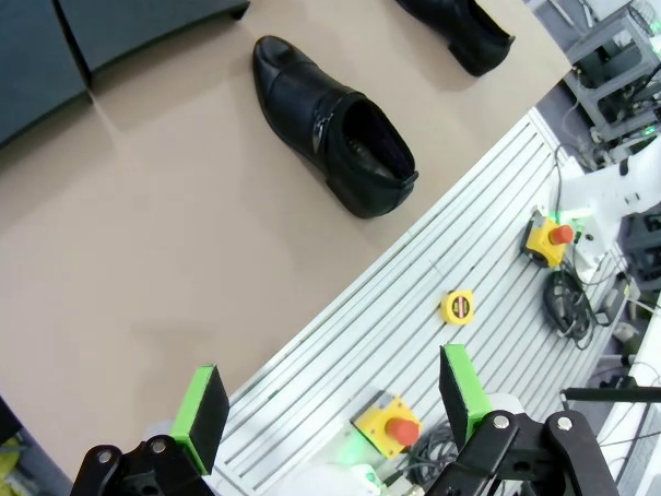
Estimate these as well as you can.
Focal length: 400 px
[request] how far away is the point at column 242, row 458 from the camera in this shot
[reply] Maybe 20 inches.
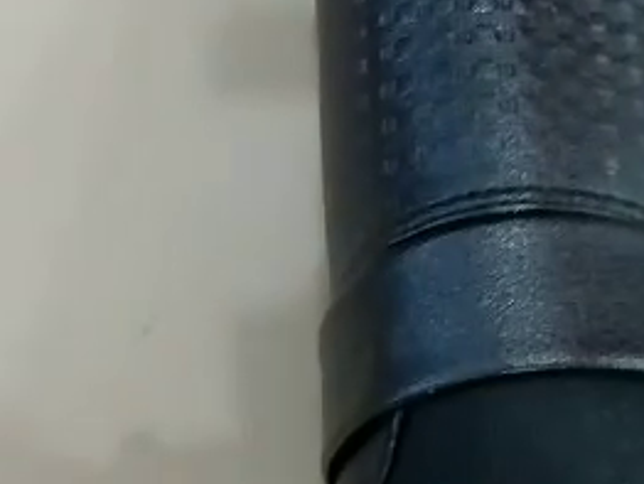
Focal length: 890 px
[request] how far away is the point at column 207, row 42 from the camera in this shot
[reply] Maybe 7 inches.
